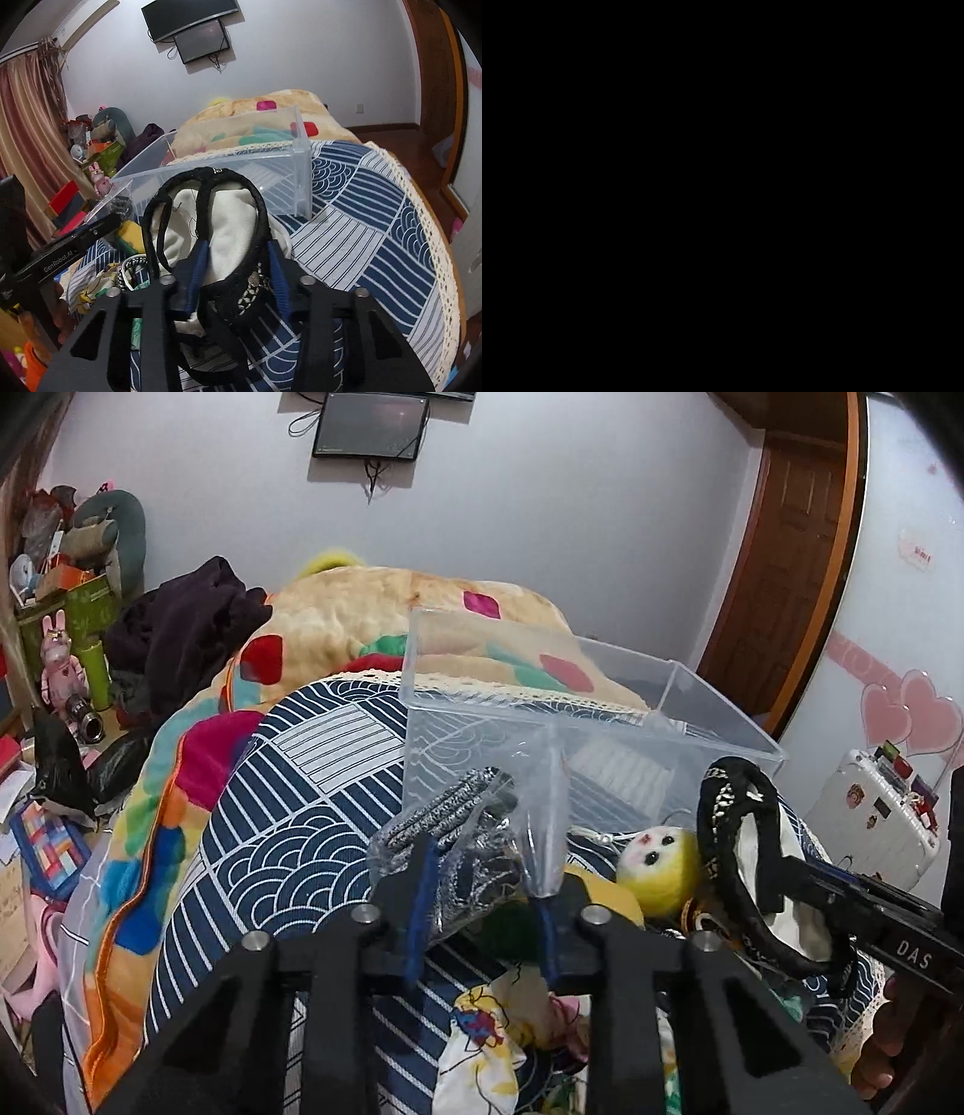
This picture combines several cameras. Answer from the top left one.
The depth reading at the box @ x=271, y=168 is fifteen centimetres.
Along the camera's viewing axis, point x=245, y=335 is eleven centimetres out.
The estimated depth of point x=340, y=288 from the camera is eleven centimetres.
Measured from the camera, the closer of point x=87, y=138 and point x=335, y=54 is point x=335, y=54.
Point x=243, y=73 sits one hundred twenty-six centimetres from the camera.
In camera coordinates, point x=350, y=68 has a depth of one hundred seven centimetres.
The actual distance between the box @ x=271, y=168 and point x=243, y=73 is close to one hundred forty-nine centimetres.
